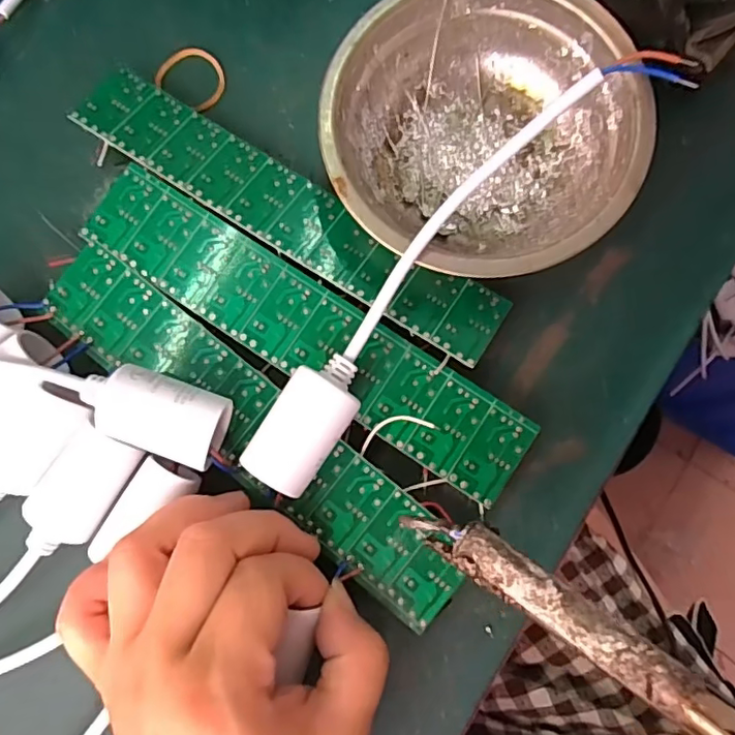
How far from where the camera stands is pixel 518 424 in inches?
9.37

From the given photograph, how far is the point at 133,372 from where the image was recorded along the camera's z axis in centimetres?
21.9

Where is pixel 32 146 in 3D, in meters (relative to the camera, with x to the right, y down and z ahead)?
(-0.157, -0.103, 0.278)

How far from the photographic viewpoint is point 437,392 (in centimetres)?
24.1

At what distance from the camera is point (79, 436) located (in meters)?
0.23

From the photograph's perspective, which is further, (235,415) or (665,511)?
(665,511)

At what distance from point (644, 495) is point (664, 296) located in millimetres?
841

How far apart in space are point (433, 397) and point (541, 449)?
53 millimetres

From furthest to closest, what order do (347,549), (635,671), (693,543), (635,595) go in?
(693,543)
(635,595)
(347,549)
(635,671)

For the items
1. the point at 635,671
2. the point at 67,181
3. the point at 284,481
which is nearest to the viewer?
the point at 635,671

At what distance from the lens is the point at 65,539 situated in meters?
0.23

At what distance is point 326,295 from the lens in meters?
0.25

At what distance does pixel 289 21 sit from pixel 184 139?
3.34 inches

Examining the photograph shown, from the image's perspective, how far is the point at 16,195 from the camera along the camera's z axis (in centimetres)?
27.4

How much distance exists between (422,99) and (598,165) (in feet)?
0.28

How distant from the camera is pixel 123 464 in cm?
22.8

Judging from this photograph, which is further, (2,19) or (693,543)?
(693,543)

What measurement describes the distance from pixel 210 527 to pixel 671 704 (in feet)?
0.46

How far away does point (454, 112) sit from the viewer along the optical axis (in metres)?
0.28

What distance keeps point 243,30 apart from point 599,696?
396 millimetres

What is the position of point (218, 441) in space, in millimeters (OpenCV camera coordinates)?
(-59, 30, 237)

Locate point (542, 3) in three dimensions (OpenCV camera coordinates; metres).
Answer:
(0.073, -0.151, 0.247)
